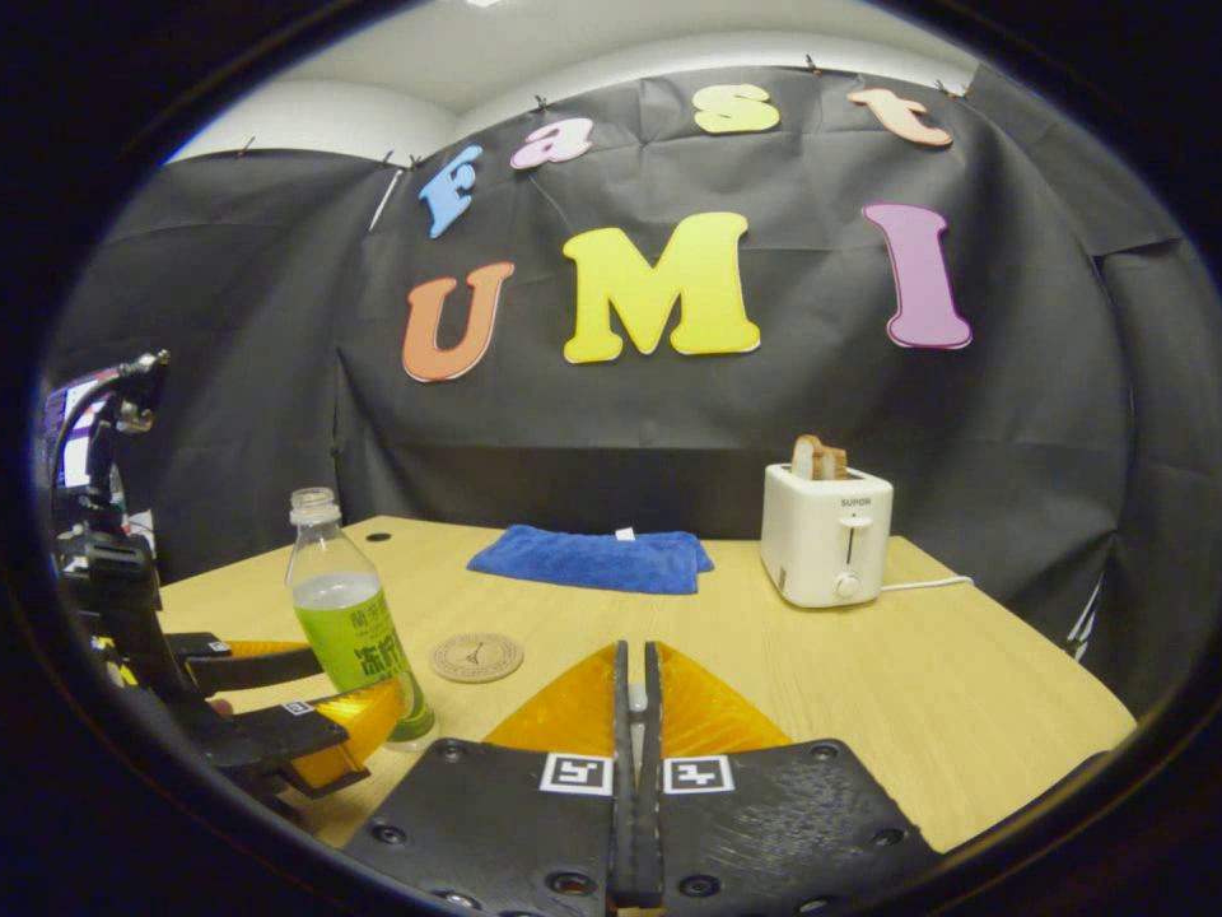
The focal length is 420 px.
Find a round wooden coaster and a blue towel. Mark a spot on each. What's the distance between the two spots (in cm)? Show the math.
Round wooden coaster: pixel (476, 659), depth: about 35.5 cm
Blue towel: pixel (588, 561), depth: about 61.7 cm
Gap across the image: about 10.9 cm
Depth gap = 61.7 - 35.5 = 26.2 cm
Straight-line distance = sqrt(gap across the image^2 + depth gap^2) = sqrt(10.9^2 + 26.2^2) = 28.4 cm
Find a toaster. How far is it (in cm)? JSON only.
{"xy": [828, 533], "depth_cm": 42.7}
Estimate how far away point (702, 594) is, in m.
0.526
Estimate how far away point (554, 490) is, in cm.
84.4
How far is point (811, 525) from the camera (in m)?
0.437
